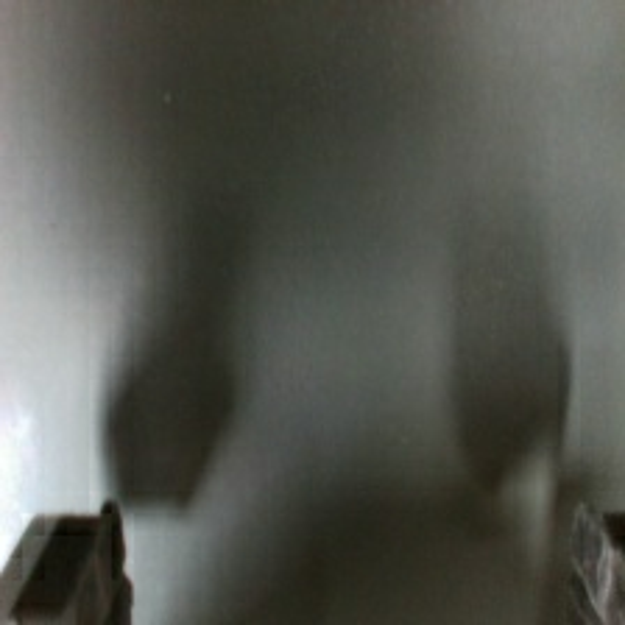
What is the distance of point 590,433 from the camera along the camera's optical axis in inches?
3.62

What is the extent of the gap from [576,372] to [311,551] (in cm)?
5.8

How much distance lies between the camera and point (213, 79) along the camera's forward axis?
0.07 meters

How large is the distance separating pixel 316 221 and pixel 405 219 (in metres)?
0.02

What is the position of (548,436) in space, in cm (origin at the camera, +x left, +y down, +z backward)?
(-4.8, 1.5, -9.2)

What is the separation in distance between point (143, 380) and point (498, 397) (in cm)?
6.9

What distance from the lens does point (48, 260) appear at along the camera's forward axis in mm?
78

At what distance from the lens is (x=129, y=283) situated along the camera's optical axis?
8.0 centimetres

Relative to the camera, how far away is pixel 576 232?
8.2 centimetres

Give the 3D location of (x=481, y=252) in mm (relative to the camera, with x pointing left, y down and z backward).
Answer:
(-31, -6, -82)

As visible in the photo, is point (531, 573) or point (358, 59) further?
point (531, 573)

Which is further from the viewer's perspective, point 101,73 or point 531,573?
point 531,573

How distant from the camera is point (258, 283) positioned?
0.266 ft

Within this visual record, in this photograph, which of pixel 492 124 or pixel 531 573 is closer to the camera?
pixel 492 124

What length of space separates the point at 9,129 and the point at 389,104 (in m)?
0.06

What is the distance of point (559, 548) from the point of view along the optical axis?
98 millimetres

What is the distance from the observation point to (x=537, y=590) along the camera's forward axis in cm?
10.0

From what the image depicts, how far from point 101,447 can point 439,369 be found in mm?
67

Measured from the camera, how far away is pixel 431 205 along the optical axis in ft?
0.26

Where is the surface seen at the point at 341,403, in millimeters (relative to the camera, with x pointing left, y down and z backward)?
(-5, 11, -87)

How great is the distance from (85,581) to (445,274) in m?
0.07
